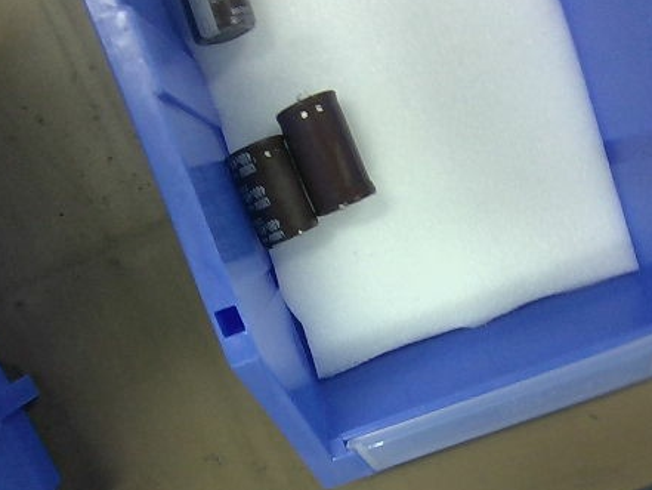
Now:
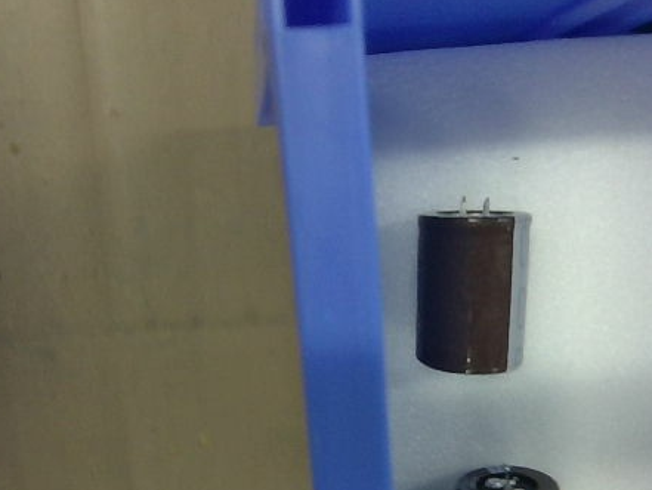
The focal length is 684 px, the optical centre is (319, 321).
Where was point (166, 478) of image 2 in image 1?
hidden
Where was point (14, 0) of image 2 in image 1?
[6, 17]
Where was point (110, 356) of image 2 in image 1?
[156, 247]
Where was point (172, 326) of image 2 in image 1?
hidden
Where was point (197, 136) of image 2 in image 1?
hidden
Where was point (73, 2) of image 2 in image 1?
[42, 1]
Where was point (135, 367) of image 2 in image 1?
[177, 250]
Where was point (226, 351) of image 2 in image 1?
hidden
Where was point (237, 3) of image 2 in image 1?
out of view
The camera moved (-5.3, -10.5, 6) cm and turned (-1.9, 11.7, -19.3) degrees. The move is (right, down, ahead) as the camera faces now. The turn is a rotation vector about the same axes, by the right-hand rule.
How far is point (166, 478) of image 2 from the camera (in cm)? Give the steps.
Same point in image 1: hidden, so can't triangulate
Depth by eye ≈ 30.0 cm
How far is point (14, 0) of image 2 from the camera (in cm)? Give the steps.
Same point in image 1: (6, 17)
Lens distortion: small
Without the rotation = (6, 17) rotated by (1.9, -11.7, 19.3) degrees = (-43, -169)
Shift in y = -169 - 0 = -169 px
Pixels from centre = -169 - 321 = -490 px
Depth = (focal length · move down - pixels from centre · move ahead) / shift = (684 · (-10.5) - (-490) · 6) / (-169) = (-7182 - (-2940)) / (-169) = -4242 / (-169) = 25.1 cm
